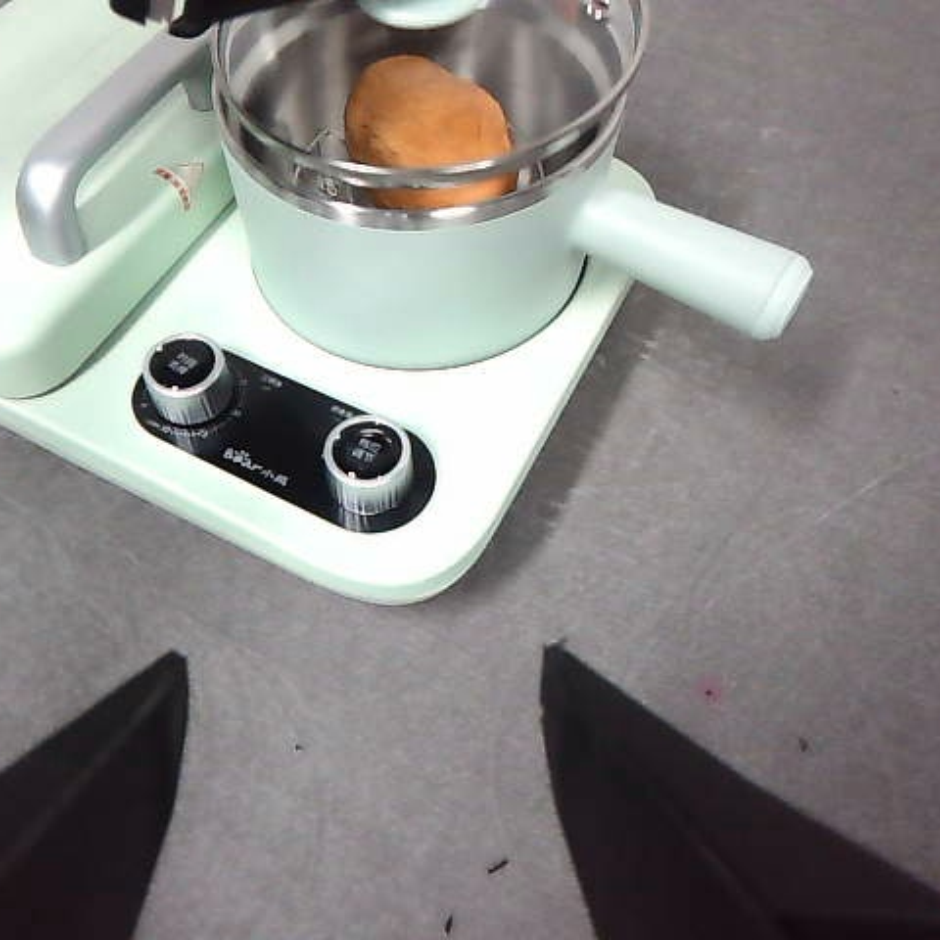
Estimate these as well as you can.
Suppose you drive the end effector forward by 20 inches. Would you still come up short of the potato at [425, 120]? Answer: no
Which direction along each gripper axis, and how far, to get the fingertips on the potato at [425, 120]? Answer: right 2.4 centimeters, up 7.3 centimeters, forward 24.9 centimeters
